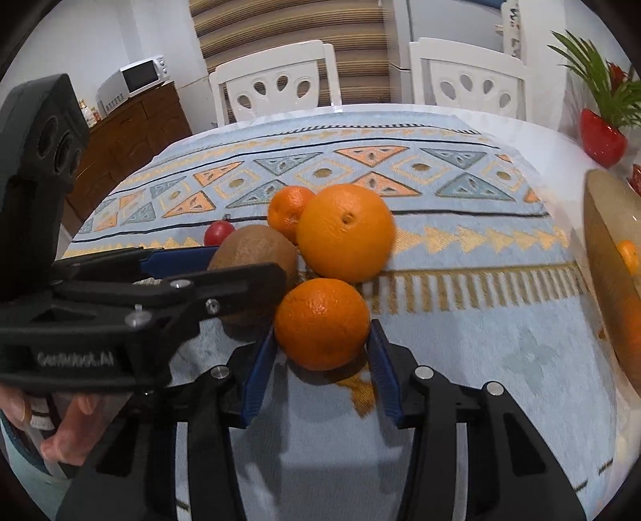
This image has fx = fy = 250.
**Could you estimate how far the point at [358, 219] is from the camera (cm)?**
12.3 centimetres

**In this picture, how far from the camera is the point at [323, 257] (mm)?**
128 millimetres

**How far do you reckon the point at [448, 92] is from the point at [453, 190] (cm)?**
48.5 centimetres

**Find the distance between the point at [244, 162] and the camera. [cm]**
28.5 centimetres

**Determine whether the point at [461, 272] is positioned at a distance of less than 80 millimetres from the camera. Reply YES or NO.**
NO

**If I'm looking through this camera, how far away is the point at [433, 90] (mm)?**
451 millimetres

